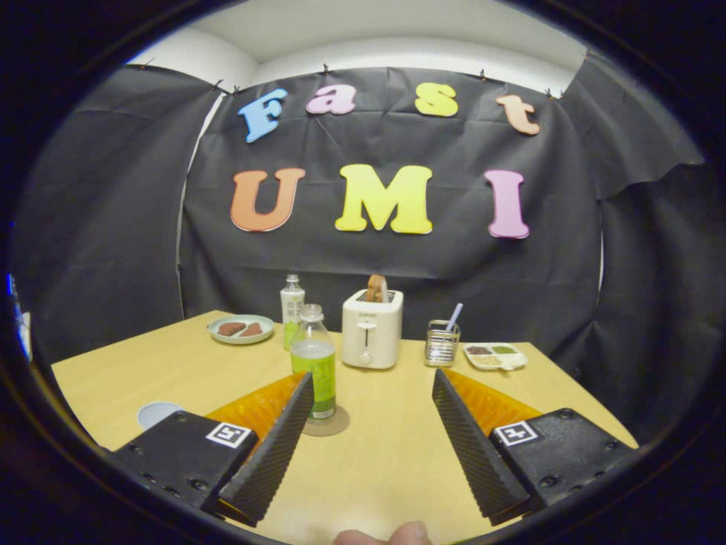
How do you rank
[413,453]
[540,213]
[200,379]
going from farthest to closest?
[540,213] > [200,379] > [413,453]

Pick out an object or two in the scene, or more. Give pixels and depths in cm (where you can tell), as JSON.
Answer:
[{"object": "coaster", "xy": [336, 424], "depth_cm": 30.7}, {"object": "glossy white plastic toaster", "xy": [372, 329], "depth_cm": 50.7}, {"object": "matt pale wood table", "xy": [383, 454], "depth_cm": 23.5}, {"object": "clear plastic bottle", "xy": [314, 362]}]

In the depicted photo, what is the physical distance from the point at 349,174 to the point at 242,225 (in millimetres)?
456

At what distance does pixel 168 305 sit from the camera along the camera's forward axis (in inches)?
31.91

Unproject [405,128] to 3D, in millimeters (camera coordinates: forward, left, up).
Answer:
(750, -152, 622)

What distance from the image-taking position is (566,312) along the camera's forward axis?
25.16 inches

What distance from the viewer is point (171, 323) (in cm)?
81.8

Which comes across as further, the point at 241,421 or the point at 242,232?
the point at 242,232

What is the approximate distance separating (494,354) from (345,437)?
1.409 ft

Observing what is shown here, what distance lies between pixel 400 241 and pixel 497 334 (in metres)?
0.495

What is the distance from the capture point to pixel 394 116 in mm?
752

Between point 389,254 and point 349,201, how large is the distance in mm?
248

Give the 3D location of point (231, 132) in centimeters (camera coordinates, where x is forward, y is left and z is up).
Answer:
(84.3, 64.0, 77.3)

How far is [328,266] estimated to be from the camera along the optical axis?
0.799m

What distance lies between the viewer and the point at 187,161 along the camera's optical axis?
2.662 feet

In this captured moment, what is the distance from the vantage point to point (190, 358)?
44.6 centimetres

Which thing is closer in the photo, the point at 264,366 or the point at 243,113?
the point at 264,366

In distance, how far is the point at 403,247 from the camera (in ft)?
2.512
